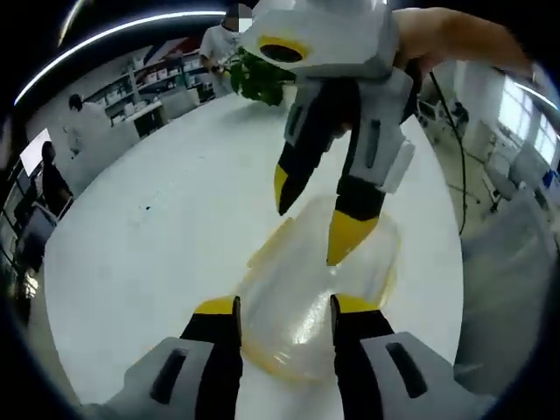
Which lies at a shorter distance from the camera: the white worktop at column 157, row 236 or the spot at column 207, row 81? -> The white worktop at column 157, row 236 is closest.
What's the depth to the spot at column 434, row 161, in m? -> Roughly 0.386 m.
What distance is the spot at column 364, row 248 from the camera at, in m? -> The depth is 0.235 m.
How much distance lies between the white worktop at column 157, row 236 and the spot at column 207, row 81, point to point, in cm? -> Best guess: 477.1 cm.
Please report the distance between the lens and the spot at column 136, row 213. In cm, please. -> It's about 30.9 cm away.
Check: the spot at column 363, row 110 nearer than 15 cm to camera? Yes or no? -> Yes.
